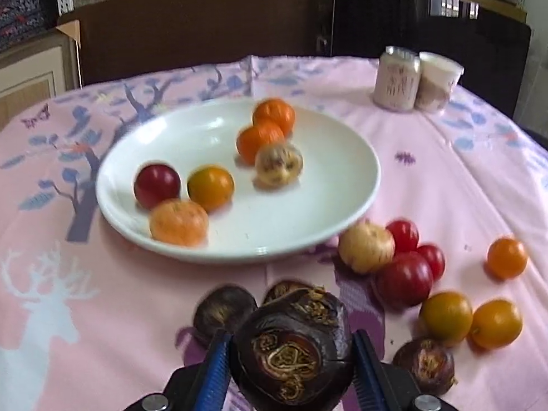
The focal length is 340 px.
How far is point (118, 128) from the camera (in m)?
0.387
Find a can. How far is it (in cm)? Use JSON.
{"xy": [398, 77], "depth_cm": 42.6}
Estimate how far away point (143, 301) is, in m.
0.225
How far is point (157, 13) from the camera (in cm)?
84.7
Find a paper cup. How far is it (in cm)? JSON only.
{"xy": [441, 72], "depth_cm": 41.5}
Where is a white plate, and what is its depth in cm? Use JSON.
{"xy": [333, 193], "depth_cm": 30.2}
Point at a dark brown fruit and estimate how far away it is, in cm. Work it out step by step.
Location: (290, 353)
Edges: (230, 362), (350, 352)
Size in pixels = √((350 - 230)² + (362 - 352)²) = 120 px
Real size ≈ 4.0 cm
Depth = focal length · real size / size in pixels = 340 · 4.0 / 120 = 11.3 cm
